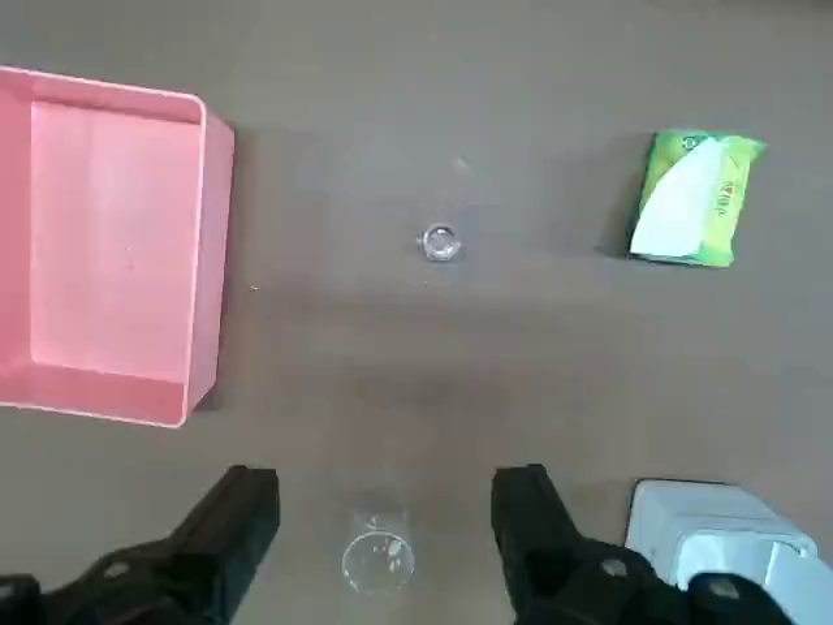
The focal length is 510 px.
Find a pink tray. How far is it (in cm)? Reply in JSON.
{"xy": [117, 169], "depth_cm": 55.8}
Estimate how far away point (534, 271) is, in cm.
58.2
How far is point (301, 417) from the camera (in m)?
0.611
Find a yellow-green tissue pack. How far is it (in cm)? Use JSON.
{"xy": [698, 168], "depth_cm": 49.8}
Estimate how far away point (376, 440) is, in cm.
61.6
